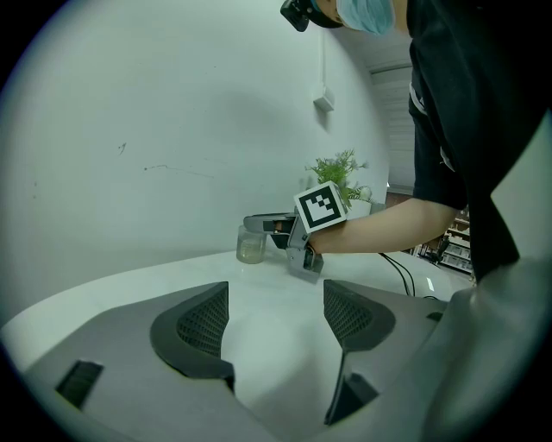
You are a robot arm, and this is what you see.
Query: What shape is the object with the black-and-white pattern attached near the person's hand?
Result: A cube
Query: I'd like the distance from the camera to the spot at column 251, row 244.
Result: roughly 27.4cm
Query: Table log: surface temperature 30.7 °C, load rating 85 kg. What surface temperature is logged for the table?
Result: The table's logged surface temperature is 30.7 °C.
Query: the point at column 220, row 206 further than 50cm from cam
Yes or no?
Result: no
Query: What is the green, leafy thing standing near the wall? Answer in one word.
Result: Plant
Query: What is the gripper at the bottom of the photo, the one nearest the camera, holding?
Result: It isn't holding anything.
